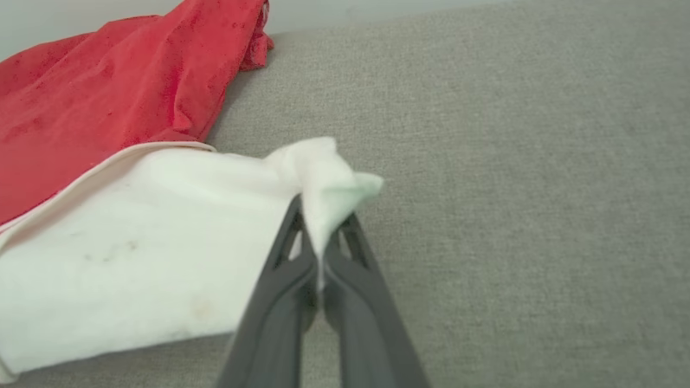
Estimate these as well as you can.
What's the camera depth reading for the spot at pixel (281, 80)? [centimeters] Reply in plain English.

I'd say 28.4cm.

The spot at pixel (132, 276): more than 7cm from the lens or not? (Y/N)

Y

Say the depth of the spot at pixel (153, 326). [centimeters] Reply in plain English.

The depth is 13.8cm.

Depth reading at the spot at pixel (343, 3)? [centimeters] Reply in plain English.

I'd estimate 47.1cm.

Compare the spot at pixel (673, 113) with the spot at pixel (61, 24): which one is closer to the camera? Reply in plain English.

It looks like the spot at pixel (673, 113) is nearer.

